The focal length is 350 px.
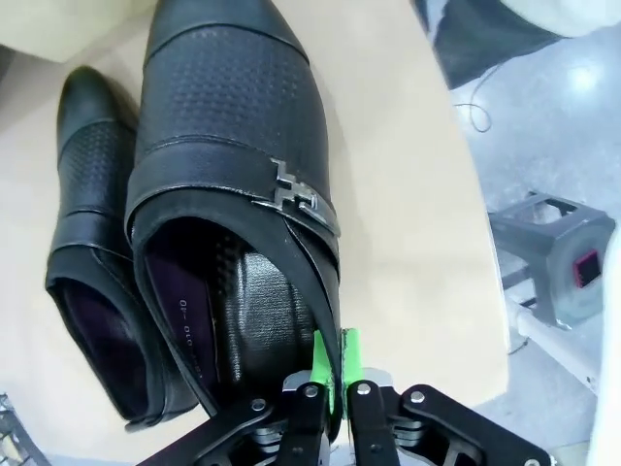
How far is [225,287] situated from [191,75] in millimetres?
81

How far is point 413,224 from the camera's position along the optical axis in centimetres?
21.1

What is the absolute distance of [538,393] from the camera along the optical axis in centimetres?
103.1

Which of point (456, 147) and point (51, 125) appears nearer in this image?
point (456, 147)

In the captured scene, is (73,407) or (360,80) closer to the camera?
(360,80)

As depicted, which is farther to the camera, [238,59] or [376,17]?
[376,17]

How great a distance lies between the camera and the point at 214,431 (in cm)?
8.4

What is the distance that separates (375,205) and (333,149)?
0.142 feet

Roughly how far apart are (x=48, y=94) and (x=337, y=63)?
27.5cm

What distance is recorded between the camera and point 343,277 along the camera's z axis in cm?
22.6

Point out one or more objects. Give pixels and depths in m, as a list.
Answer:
- held shoe (234, 146): 0.103 m

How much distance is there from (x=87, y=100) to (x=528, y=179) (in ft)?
3.800

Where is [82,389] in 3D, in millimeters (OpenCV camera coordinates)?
(-232, 155, 306)

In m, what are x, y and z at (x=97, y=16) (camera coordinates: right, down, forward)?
(-0.163, -0.182, 0.207)

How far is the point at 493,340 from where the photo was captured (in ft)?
0.689

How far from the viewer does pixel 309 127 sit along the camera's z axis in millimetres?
125

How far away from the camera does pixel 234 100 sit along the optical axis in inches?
4.32

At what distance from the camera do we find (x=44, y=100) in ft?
0.855
